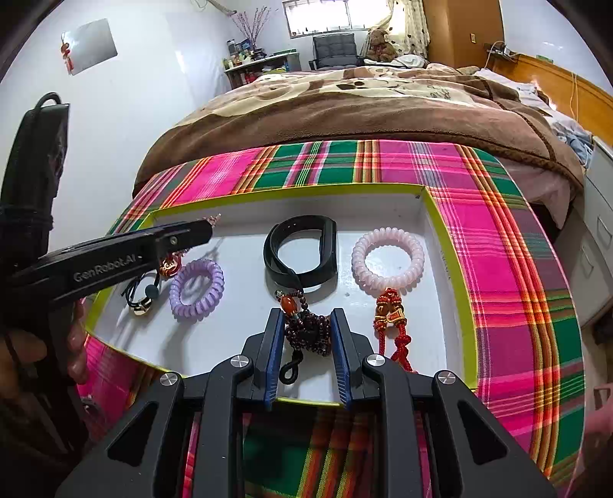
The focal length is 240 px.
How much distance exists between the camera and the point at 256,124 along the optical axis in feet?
2.039

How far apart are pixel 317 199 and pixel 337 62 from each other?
256.0 centimetres

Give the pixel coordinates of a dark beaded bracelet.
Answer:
(308,331)

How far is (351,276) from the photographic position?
15.9 cm

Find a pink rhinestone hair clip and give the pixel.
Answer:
(213, 219)

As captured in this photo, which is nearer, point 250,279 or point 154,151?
point 250,279

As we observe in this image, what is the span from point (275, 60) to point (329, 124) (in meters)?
2.228

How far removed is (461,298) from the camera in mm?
106

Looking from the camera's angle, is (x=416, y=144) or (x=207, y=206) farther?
(x=416, y=144)

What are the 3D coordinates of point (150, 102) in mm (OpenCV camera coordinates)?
(-1142, -1148, 1178)

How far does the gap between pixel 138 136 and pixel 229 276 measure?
5.612ft

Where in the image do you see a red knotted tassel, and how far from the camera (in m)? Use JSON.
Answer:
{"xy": [392, 318], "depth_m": 0.127}

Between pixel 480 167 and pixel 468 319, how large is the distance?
0.235 meters

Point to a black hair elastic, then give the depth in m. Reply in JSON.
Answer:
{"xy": [144, 295], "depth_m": 0.186}

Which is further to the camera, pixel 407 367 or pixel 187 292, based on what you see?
pixel 187 292

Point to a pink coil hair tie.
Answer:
(387, 261)

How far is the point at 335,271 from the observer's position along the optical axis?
15.5cm

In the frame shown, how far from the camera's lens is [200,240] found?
0.522 feet

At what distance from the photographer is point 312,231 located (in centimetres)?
19.4

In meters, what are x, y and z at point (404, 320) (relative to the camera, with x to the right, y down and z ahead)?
(0.057, 0.036, 0.123)

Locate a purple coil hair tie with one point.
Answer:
(197, 289)

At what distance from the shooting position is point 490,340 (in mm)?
108

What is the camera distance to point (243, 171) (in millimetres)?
299
